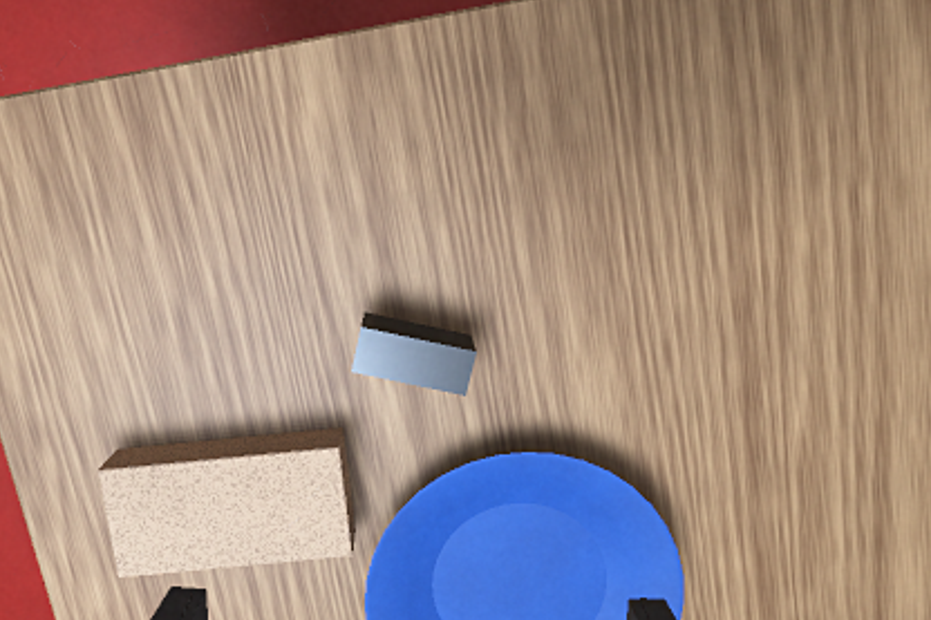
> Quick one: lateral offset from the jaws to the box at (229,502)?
10.9 cm to the left
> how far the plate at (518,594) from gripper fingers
Roughly 34.9 cm
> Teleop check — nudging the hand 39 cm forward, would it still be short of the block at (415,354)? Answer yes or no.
No
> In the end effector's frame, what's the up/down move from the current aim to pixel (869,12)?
16.2 cm up
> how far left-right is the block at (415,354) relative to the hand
0.4 cm to the left
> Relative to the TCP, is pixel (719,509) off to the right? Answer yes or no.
Yes
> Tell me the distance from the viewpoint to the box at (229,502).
Roughly 46.4 cm
